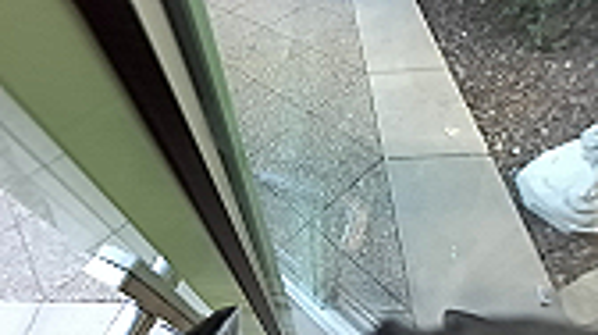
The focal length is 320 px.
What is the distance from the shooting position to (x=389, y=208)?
3.968 ft

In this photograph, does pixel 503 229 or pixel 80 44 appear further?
pixel 503 229

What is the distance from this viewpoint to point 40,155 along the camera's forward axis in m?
0.17

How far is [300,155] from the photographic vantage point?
1.38 meters

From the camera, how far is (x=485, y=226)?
3.689 ft

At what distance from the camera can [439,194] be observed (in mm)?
1228

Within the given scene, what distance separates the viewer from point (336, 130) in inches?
56.65

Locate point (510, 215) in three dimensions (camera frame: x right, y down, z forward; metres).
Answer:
(0.758, 0.170, 1.139)

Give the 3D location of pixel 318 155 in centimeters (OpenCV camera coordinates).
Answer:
(9.1, -5.5, 138.0)

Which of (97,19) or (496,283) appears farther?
(496,283)

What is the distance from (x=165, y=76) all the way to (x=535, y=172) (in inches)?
50.04

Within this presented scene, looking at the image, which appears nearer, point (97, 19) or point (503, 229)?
point (97, 19)

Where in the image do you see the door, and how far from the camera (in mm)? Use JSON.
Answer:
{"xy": [97, 133], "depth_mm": 164}

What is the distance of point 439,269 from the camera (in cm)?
106.8

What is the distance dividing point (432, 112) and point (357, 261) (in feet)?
2.61

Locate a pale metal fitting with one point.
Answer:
(115, 269)

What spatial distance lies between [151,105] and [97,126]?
2.8 centimetres

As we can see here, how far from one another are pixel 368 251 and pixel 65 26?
112.0cm

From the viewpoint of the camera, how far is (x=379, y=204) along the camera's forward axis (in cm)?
122.4
